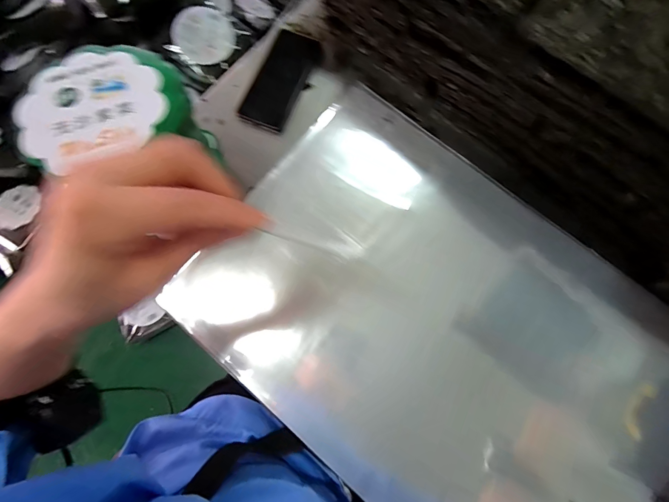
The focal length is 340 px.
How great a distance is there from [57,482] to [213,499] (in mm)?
142

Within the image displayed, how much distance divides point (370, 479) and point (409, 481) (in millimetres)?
80

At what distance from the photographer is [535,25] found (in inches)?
12.47

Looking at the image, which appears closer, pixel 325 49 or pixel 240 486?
pixel 240 486

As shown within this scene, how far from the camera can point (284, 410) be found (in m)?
0.624

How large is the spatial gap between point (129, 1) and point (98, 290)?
38.55 inches

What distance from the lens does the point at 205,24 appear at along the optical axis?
872 millimetres

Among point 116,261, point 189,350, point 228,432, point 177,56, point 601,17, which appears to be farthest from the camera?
point 189,350

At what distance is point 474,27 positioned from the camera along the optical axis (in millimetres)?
364

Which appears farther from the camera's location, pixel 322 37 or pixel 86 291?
pixel 322 37

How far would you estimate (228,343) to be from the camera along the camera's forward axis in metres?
0.458

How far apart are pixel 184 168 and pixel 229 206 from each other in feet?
0.088

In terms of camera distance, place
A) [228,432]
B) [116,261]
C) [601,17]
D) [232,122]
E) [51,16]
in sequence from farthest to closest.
1. [51,16]
2. [232,122]
3. [228,432]
4. [601,17]
5. [116,261]

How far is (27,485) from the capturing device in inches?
7.96

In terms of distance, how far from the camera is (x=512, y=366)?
809 millimetres

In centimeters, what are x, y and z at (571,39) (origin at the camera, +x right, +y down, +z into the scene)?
(22.0, -19.7, 31.3)

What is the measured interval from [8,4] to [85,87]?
2.421 ft

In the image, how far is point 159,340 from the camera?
1.032 metres

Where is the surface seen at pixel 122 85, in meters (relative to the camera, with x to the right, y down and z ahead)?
(-0.198, -0.155, 0.315)

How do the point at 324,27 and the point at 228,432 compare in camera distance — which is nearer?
the point at 228,432

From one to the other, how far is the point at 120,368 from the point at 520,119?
118.9cm

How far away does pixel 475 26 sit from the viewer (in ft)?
1.191

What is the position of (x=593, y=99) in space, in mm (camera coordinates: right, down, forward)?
(248, -145, 323)
